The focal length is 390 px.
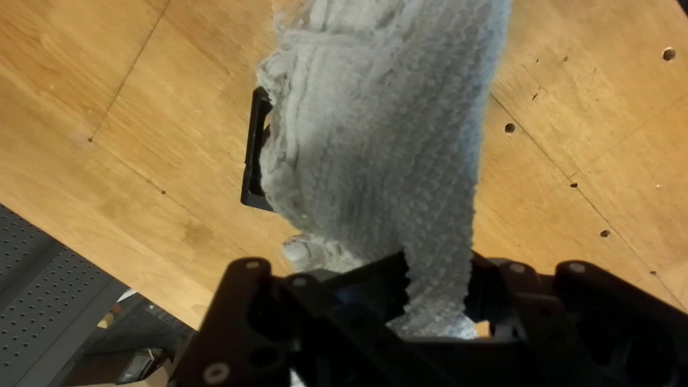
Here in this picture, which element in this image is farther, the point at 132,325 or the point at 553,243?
the point at 132,325

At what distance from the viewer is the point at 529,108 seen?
357mm

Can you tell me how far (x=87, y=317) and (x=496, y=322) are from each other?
118.3 cm

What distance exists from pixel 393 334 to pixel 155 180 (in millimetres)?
401

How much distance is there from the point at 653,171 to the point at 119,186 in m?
0.54

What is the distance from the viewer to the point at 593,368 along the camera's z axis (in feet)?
0.25

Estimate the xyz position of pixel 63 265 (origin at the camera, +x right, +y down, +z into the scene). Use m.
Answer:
(-0.746, 0.185, 1.045)

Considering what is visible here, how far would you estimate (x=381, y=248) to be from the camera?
0.15 meters

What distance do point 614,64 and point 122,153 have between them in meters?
0.47

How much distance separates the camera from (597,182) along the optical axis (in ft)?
1.26

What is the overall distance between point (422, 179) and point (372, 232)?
1.30 inches

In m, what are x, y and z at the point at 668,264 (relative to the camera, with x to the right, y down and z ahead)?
(0.342, 0.073, 0.418)

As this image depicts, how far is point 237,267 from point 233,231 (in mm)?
337

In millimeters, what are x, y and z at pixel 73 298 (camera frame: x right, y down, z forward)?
(-703, 266, 1021)

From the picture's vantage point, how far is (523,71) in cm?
34.3

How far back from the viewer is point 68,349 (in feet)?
3.10

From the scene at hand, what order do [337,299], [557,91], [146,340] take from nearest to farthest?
[337,299], [557,91], [146,340]

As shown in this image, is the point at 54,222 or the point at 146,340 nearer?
the point at 54,222

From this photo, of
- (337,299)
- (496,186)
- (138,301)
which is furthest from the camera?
(138,301)

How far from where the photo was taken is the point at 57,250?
3.427 ft

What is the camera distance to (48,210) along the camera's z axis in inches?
17.86

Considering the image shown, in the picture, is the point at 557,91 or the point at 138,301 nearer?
the point at 557,91

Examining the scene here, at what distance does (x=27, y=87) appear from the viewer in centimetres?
38.8
